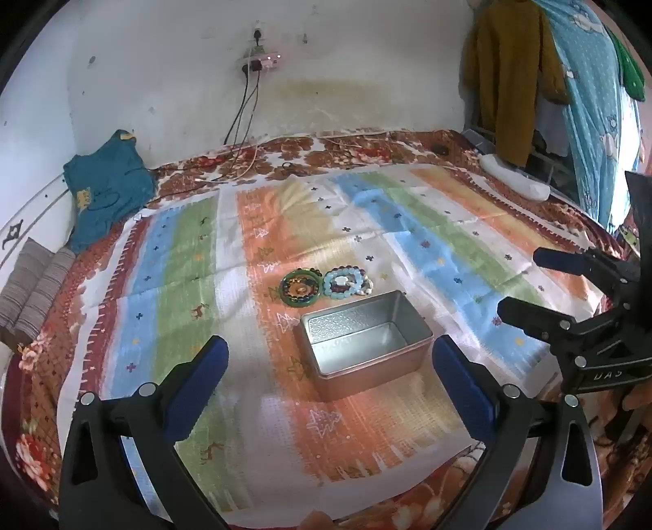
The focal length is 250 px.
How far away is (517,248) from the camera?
1.726 feet

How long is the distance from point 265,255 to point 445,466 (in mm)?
469

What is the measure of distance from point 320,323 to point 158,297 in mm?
320

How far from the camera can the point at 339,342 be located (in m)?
0.339

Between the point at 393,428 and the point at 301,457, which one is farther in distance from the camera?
the point at 393,428

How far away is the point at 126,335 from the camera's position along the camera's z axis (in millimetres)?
320

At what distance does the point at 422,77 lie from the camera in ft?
3.171

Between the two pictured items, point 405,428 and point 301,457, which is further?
point 405,428

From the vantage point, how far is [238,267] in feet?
1.453

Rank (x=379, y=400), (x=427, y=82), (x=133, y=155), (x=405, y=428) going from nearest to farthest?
(x=405, y=428), (x=379, y=400), (x=133, y=155), (x=427, y=82)

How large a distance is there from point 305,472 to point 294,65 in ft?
4.116

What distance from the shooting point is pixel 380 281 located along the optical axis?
1.450 ft

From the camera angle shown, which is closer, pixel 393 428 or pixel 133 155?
pixel 393 428

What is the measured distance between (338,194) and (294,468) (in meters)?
0.664

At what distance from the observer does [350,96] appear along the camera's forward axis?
0.979 meters

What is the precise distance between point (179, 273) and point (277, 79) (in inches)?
36.18

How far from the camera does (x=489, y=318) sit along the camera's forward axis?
36.1 cm

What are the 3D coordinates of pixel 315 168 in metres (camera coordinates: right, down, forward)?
(-0.056, -0.372, 0.881)

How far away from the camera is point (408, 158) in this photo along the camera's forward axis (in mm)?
992

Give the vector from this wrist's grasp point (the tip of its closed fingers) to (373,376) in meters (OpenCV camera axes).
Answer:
(0.051, 0.090, 0.137)

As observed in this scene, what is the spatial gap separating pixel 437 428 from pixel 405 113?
53.37 inches

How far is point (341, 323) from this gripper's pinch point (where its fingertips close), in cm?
20.5

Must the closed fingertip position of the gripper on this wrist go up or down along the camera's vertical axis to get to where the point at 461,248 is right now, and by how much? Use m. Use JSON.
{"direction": "up", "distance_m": 0.081}

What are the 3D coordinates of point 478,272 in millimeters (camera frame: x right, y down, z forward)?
(309, 8, 456)

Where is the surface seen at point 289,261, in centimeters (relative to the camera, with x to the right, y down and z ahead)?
(-7.7, -1.3, 46.7)

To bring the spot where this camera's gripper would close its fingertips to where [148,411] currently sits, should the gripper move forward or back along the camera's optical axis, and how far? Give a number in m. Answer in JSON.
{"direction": "back", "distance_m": 0.077}

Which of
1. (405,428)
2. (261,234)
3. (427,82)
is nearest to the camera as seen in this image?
(405,428)
